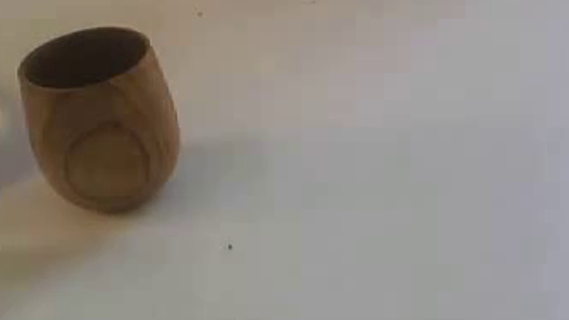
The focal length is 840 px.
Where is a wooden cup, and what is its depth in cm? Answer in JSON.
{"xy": [96, 96], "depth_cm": 41.6}
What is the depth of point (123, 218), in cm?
46.6
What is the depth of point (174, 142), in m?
0.461
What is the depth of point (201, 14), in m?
0.691
